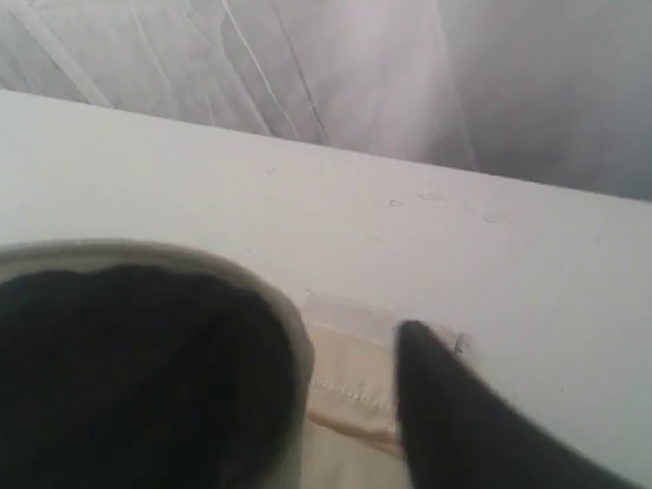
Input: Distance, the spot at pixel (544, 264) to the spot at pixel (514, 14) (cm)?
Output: roughly 17.2 cm
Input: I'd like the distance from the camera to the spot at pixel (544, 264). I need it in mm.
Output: roughly 369 mm
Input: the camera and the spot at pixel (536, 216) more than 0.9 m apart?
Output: no
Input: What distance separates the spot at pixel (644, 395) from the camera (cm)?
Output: roughly 31.3 cm
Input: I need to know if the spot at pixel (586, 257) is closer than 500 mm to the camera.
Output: yes
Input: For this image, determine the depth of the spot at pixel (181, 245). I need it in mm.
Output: roughly 474 mm
